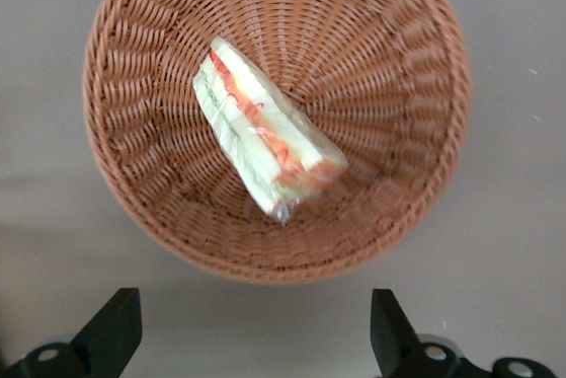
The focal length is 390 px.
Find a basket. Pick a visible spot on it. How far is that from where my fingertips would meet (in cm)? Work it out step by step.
Where the fingertips would meet: at (259, 294), depth: about 16.3 cm
Basket: at (124, 52), depth: about 29.9 cm
Ahead = object depth - fingertip depth = 29.9 - 16.3 = 13.6 cm
Right of the fingertips: about -11.4 cm
Down from the fingertips: about -14.1 cm
Total distance = sqrt(ahead^2 + right^2 + down^2) = sqrt(13.6^2 + (-11.4)^2 + (-14.1)^2) = 22.7 cm
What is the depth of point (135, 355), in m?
0.439
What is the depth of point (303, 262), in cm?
34.4
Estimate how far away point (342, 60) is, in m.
0.326
